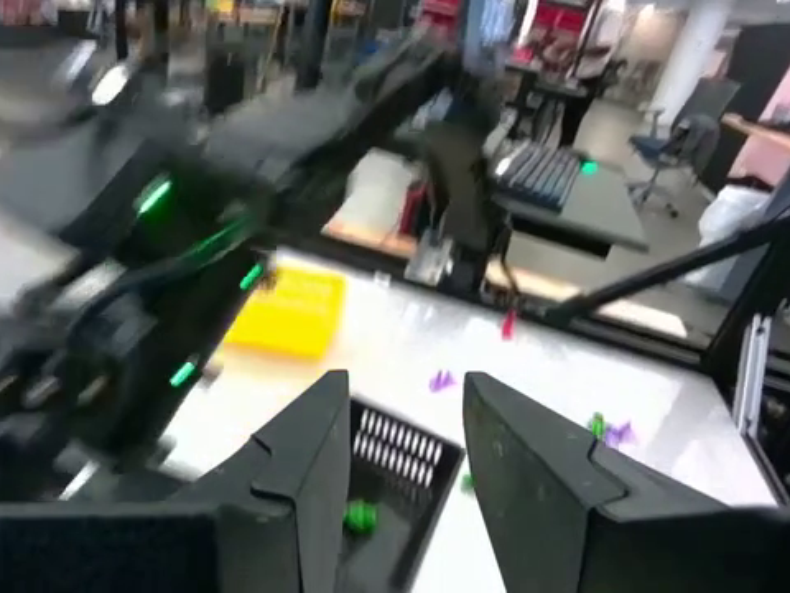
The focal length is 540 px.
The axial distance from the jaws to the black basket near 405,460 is 28.7 cm.
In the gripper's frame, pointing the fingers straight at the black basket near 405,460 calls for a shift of 2.8 cm right and 22.9 cm down.
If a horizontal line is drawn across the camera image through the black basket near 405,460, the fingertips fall above it.
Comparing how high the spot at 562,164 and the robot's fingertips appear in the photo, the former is higher.
